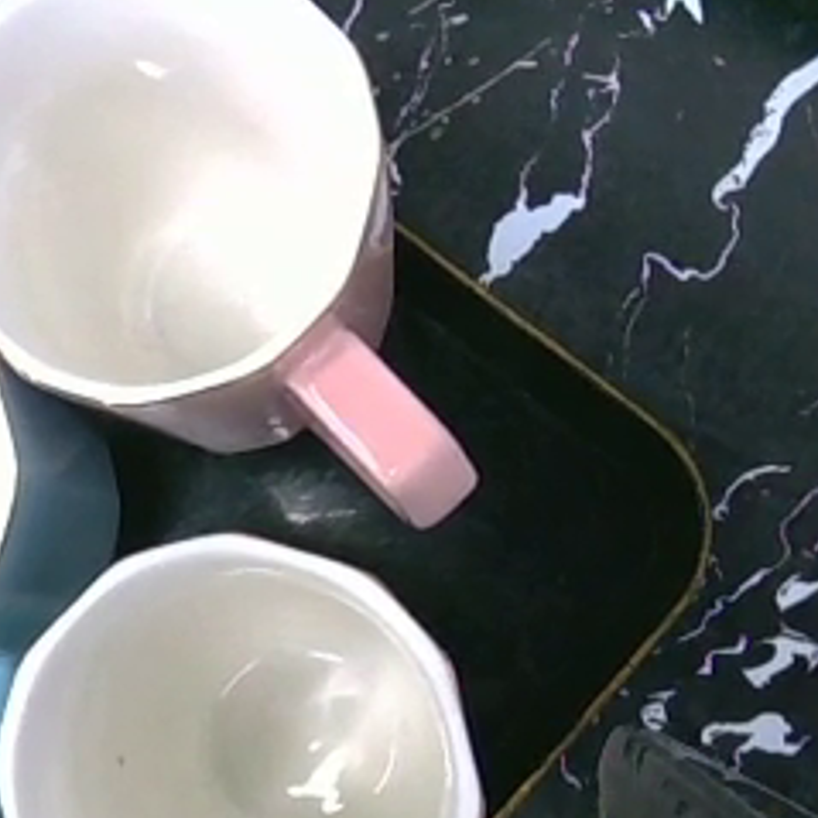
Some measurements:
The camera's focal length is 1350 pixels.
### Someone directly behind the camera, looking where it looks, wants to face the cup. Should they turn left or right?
Left

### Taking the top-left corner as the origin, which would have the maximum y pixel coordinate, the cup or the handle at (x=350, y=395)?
The handle

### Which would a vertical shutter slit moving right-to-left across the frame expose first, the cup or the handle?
The handle

